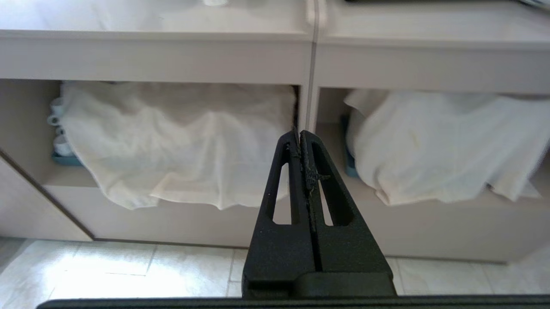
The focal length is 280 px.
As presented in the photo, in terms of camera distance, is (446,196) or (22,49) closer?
(22,49)

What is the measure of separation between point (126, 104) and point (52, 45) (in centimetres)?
32.3

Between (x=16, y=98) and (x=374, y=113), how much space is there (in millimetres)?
988

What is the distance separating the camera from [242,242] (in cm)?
107.6

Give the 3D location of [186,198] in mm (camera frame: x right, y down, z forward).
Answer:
(-268, 132, 839)

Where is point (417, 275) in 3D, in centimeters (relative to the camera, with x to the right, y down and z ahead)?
(53.8, 46.3, 106.1)

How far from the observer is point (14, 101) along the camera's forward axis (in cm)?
78.8

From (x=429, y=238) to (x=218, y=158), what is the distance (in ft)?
2.516

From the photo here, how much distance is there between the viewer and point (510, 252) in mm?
1003

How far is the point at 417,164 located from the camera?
78.2 centimetres

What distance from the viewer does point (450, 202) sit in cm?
81.8

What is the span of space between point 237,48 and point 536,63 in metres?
0.508

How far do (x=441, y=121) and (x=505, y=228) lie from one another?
19.24 inches

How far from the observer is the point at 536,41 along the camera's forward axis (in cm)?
44.4

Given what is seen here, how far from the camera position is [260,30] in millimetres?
471

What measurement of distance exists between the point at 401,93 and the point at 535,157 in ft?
1.341

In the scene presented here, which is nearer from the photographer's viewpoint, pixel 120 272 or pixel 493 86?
pixel 493 86

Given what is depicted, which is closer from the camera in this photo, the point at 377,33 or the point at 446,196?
the point at 377,33

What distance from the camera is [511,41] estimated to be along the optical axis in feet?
1.464

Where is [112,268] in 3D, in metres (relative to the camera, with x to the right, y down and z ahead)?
(-0.645, 0.450, 1.097)

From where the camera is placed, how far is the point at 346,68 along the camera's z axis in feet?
1.661

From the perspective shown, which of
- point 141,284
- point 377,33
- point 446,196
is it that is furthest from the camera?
point 141,284

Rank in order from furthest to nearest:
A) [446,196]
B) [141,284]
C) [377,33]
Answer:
[141,284] → [446,196] → [377,33]
